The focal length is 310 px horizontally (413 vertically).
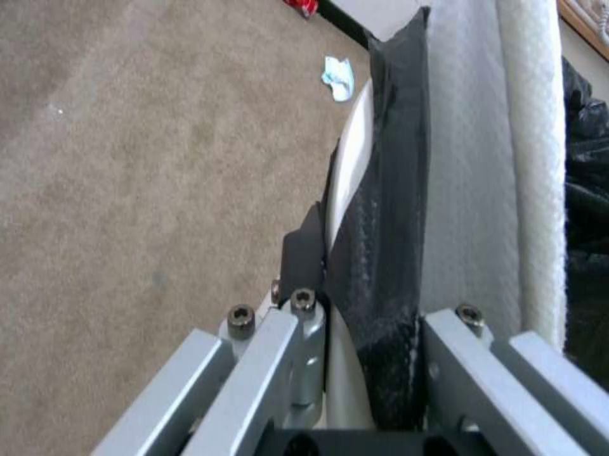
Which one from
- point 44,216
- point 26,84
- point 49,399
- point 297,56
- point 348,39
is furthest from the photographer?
point 348,39

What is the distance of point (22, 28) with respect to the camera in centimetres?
56.1

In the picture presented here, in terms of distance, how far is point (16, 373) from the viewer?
369 millimetres

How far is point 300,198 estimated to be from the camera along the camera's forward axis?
699 millimetres

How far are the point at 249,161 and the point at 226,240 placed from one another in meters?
0.167

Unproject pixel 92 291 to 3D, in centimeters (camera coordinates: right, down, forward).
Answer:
(-30.3, 6.9, 43.9)

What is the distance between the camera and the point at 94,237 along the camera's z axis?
0.470 metres

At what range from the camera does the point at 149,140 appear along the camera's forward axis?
582mm

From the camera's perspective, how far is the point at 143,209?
0.523 metres

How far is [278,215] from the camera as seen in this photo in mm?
650

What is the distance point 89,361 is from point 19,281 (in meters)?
0.122

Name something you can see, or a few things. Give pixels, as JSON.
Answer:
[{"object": "black bag", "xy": [389, 208]}, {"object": "slipper", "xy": [469, 158]}]

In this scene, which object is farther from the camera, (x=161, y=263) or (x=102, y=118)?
(x=102, y=118)

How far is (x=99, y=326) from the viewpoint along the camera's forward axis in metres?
0.426

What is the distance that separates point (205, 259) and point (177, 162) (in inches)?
6.41

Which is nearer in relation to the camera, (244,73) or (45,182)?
(45,182)

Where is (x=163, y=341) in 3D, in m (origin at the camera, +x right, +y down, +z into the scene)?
(-0.208, 0.126, 0.456)

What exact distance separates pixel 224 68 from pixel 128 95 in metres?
0.239
